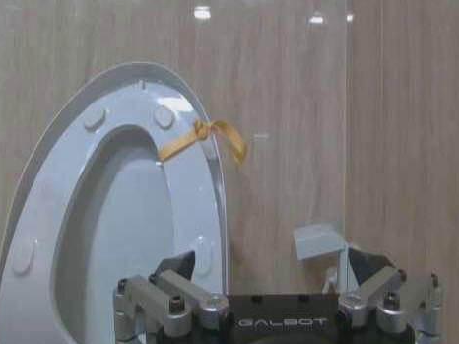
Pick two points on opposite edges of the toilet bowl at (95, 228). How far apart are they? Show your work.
Real span: about 38.0 cm
Edges: (6, 228), (225, 228)
Span in pixels = 225 - 6 = 219 px
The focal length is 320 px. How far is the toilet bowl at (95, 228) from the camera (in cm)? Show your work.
Distance from the camera = focal length * real span / span in pixels = 320 * 38.0 / 219 = 55.5 cm
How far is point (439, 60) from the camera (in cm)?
40.7
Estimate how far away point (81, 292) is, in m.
0.561
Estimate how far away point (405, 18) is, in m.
0.512
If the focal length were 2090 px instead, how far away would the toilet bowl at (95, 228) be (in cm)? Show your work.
Distance from the camera = focal length * real span / span in pixels = 2090 * 38.0 / 219 = 362.6 cm
